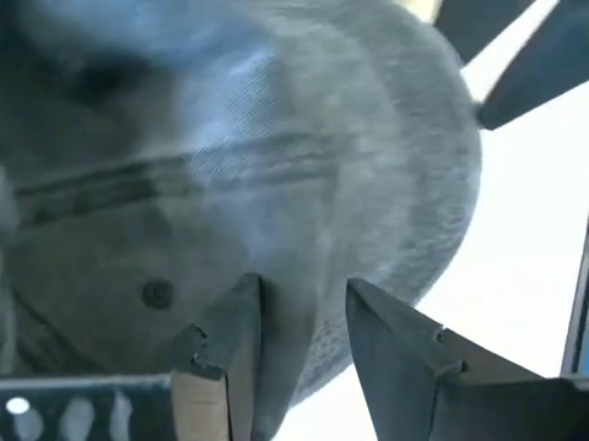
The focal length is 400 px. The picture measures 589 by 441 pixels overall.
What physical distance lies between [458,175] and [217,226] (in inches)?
3.35

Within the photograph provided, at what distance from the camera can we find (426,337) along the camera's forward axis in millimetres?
72

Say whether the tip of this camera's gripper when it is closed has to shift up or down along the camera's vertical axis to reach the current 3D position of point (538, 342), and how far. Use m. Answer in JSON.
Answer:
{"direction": "down", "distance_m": 0.046}

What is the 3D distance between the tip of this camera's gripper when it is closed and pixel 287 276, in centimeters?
1.3

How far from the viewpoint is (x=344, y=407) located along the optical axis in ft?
0.529

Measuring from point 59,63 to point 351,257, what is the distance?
0.386 ft

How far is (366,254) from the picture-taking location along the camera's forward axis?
13.3 centimetres

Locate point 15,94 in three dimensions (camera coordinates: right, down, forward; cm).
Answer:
(-9.3, -4.2, 12.6)

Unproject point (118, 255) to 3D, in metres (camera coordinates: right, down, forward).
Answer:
(-0.059, 0.012, 0.129)

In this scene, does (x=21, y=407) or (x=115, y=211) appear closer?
(x=21, y=407)

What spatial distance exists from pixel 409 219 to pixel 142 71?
105mm

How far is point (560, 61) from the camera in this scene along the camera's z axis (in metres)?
0.130

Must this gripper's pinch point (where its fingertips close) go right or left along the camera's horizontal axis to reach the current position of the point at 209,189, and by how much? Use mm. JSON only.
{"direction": "left", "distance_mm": 33}

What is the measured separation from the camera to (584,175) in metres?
0.261

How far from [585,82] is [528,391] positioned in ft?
0.424

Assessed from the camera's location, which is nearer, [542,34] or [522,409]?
[522,409]

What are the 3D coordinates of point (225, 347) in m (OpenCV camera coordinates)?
(-0.012, 0.021, 0.066)

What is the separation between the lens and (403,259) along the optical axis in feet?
0.443

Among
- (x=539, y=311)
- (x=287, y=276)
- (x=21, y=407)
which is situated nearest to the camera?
(x=21, y=407)

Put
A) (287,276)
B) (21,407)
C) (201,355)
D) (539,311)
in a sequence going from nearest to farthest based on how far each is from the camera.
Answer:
1. (21,407)
2. (201,355)
3. (287,276)
4. (539,311)

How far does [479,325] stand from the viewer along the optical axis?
0.664ft

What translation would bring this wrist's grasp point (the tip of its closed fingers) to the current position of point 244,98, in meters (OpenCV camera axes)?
(-0.021, -0.061, 0.024)

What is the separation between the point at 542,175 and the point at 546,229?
32mm

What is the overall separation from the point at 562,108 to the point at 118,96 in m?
0.266

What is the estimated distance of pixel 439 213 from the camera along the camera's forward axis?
0.140m

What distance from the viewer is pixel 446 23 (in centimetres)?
17.4

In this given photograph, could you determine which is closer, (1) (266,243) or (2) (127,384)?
(2) (127,384)
